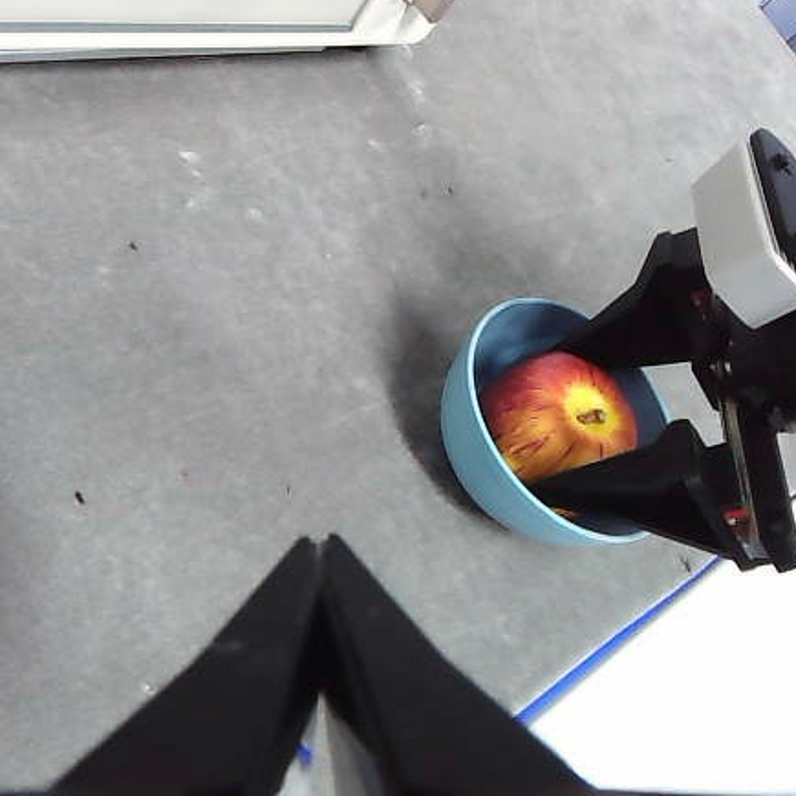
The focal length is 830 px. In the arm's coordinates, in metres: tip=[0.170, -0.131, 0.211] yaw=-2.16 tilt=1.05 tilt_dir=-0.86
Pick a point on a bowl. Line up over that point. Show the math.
Bowl: pixel (463, 416)
Spot straight below the gripper: (68, 781)
Offset right in the picture ≈ 0.133 m
Offset up in the picture ≈ 0.143 m
Picture right, in the arm's axes = (cos(yaw), sin(yaw)) = (cos(-2.16), sin(-2.16)) = (-0.556, -0.831)
Picture up, in the arm's axes = (-sin(yaw), cos(yaw)) = (0.831, -0.556)
Move = offset right · picture right + offset up · picture up = 0.133 · (-0.556, -0.831) + 0.143 · (0.831, -0.556) = (0.045, -0.190) m
New position = tip + move = (0.170, -0.131) + (0.045, -0.190) = (0.215, -0.321) m
Length of the move = √(0.045² + (-0.190)²) = 0.195 m
Lined up to begin with (within 0.02 m)? 0.195 ≥ 0.02, so no
